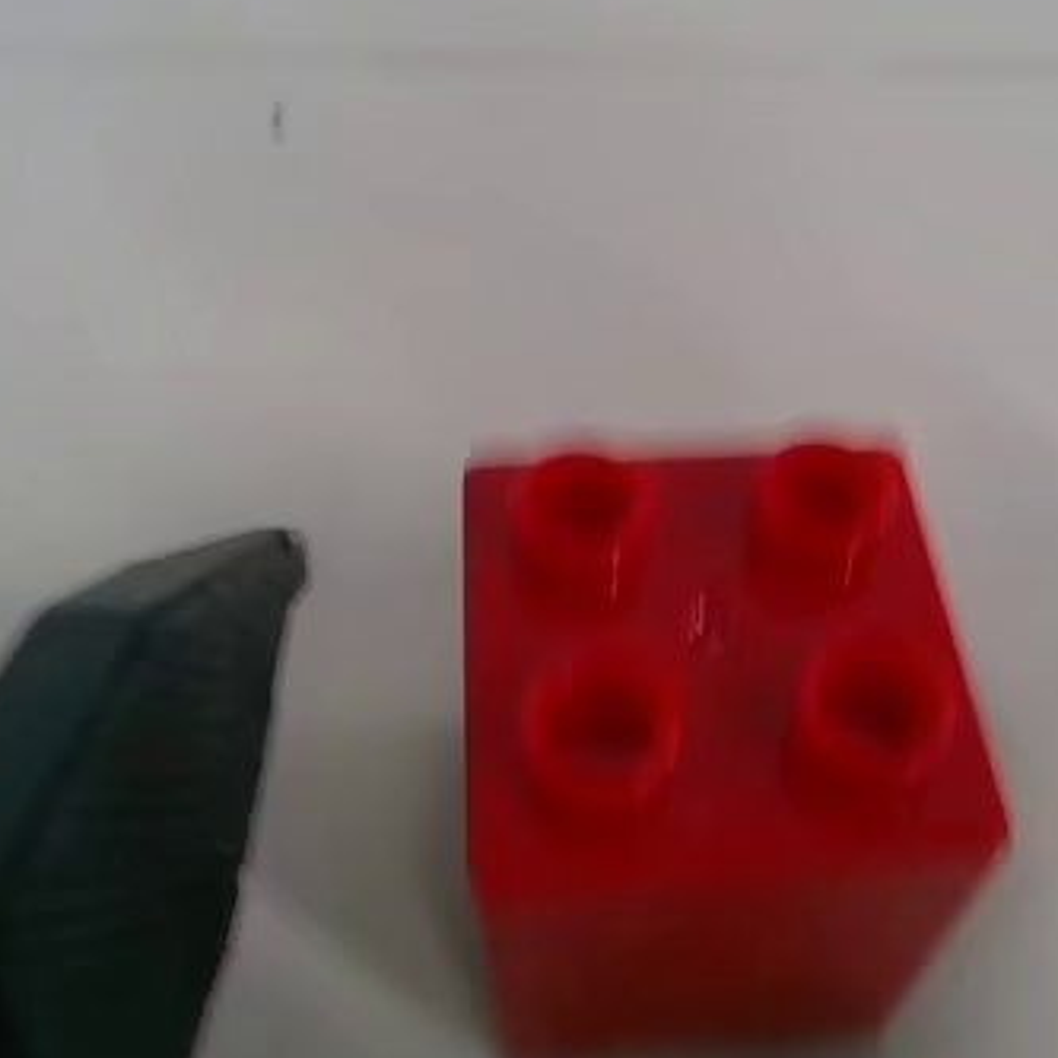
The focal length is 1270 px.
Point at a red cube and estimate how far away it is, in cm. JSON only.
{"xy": [741, 811], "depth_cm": 8.3}
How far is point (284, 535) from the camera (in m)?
0.095
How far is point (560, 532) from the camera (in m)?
0.096
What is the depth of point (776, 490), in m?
0.095
